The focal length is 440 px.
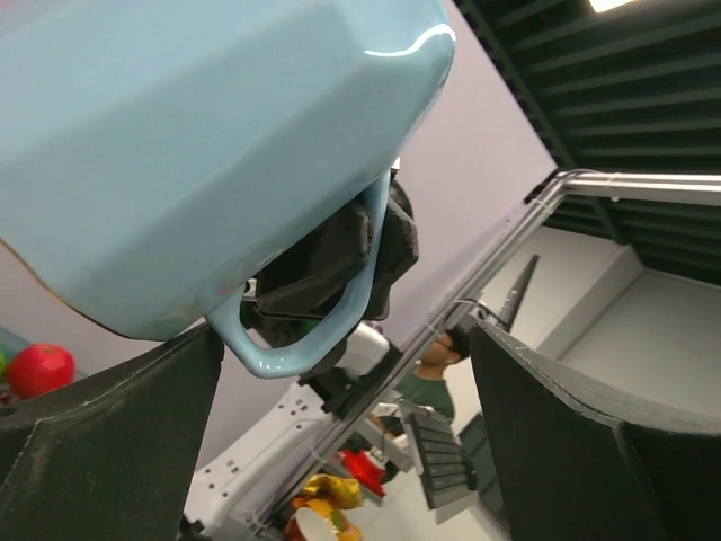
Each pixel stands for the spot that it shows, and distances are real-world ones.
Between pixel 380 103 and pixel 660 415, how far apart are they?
8.1cm

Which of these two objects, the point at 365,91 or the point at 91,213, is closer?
the point at 91,213

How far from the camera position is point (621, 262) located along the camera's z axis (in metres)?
2.93

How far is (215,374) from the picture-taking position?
0.14 meters

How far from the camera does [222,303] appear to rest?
0.12 meters

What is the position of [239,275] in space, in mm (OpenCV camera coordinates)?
(-30, 0, 106)

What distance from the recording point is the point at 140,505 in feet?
0.31

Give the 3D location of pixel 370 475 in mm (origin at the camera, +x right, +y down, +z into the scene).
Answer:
(22, 660, 1457)

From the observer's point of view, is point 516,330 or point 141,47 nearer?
point 141,47

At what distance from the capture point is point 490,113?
0.81m

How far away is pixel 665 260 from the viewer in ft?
9.08

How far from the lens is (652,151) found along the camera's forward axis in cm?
223.8

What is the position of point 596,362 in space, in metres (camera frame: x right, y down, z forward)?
(1.468, 0.544, 2.758)

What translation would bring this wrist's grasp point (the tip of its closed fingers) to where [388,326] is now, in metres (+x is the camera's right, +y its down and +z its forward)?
(0.054, 0.080, 0.715)

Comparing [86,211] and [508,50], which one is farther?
[508,50]

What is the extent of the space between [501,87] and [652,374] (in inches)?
93.02

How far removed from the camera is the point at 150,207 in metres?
0.08

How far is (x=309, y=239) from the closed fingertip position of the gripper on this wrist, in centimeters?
4.0

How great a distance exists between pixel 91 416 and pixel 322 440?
819 millimetres

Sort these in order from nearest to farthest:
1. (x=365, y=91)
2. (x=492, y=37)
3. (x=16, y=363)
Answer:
(x=365, y=91) → (x=16, y=363) → (x=492, y=37)

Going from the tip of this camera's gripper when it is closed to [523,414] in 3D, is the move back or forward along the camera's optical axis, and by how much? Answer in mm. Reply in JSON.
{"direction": "back", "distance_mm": 48}

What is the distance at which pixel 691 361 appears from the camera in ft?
7.91

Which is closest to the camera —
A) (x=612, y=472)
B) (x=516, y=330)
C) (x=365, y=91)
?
(x=612, y=472)

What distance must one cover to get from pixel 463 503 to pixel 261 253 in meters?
0.87

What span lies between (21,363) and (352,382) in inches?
17.12

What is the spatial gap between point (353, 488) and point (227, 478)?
0.64m

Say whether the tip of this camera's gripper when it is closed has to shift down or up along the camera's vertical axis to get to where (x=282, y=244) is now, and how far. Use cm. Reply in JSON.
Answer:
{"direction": "up", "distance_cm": 2.7}
